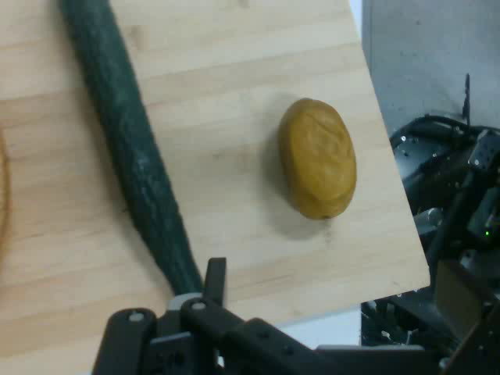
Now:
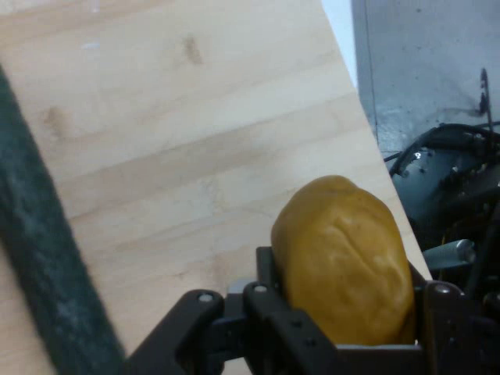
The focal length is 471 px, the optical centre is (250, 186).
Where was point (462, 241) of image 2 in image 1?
[433, 209]
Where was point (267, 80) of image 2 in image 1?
[294, 25]
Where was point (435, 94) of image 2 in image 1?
[425, 97]
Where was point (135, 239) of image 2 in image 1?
[188, 126]
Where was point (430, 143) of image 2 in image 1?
[415, 131]
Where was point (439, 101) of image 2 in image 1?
[428, 103]
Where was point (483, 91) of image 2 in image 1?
[465, 96]
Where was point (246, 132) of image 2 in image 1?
[275, 60]
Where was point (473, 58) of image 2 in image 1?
[462, 69]
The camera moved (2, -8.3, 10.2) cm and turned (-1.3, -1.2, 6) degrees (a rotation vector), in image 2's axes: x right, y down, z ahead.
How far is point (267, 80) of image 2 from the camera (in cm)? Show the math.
In image 1: (294, 25)
Lens distortion: small
Without the rotation = (294, 25) rotated by (1.3, 1.2, -6) degrees = (287, 8)
Shift in y = 8 - 80 = -72 px
Pixels from centre = 8 - 186 = -178 px
Depth = (focal length · move down - pixels from centre · move ahead) / shift = (471 · (-8.3) - (-178) · 10.2) / (-72) = (-3909.3 - (-1815.6)) / (-72) = -2093.7 / (-72) = 29.1 cm
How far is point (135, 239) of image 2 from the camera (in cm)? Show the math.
In image 1: (188, 126)
Lens distortion: small
Without the rotation = (188, 126) rotated by (1.3, 1.2, -6) degrees = (191, 122)
Shift in y = 122 - 239 = -117 px
Pixels from centre = 122 - 186 = -64 px
Depth = (focal length · move down - pixels from centre · move ahead) / shift = (471 · (-8.3) - (-64) · 10.2) / (-117) = (-3909.3 - (-652.8)) / (-117) = -3256.5 / (-117) = 27.8 cm
